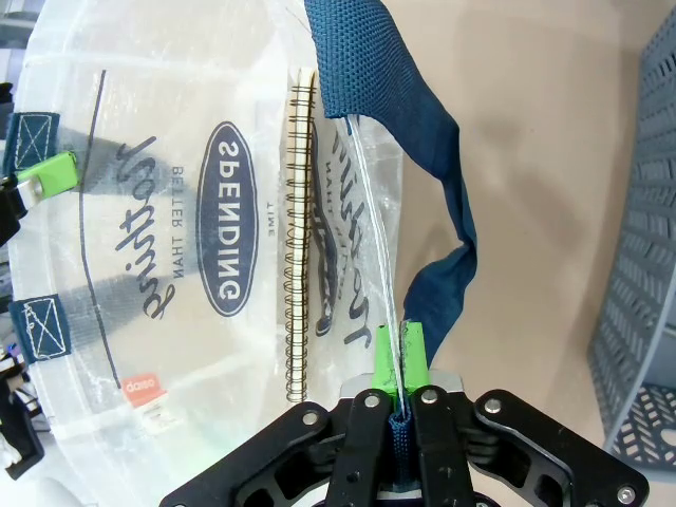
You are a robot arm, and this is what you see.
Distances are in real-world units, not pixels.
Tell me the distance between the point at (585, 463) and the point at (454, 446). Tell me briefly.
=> roughly 33 millimetres
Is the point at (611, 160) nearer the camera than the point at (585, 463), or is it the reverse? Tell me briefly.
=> Going with the point at (585, 463).
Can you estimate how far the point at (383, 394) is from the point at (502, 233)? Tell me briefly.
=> Somewhere around 231 millimetres.
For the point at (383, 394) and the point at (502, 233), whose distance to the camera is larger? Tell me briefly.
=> Probably the point at (502, 233).
